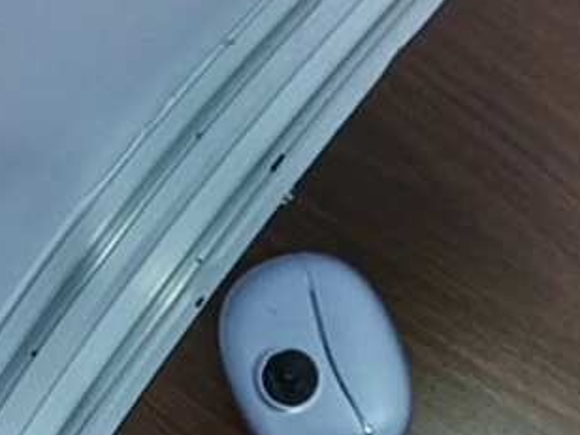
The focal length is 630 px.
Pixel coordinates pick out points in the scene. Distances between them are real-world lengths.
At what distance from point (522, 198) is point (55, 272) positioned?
153mm

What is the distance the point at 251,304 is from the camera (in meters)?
0.163

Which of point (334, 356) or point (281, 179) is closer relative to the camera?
point (334, 356)

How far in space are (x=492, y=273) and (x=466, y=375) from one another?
3.4cm

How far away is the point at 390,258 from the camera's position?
193 mm

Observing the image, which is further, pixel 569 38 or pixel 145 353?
pixel 569 38

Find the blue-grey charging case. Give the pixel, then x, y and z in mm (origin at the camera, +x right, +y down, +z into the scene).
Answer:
[317,368], at (7, 38, 157)

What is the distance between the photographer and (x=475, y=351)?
18.7 centimetres

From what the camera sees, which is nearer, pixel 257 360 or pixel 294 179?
pixel 257 360

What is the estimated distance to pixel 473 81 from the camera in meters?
0.211

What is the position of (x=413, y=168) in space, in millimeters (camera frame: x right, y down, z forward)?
(40, -16, 201)

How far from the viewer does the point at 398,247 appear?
0.194m

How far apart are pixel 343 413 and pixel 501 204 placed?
0.296ft

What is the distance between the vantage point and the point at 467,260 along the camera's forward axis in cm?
19.4

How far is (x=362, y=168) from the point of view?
20.1 centimetres

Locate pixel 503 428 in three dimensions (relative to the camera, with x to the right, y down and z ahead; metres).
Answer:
(0.065, 0.065, 0.181)

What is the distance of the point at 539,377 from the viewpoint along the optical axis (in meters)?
0.185

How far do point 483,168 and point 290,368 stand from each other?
0.095 m
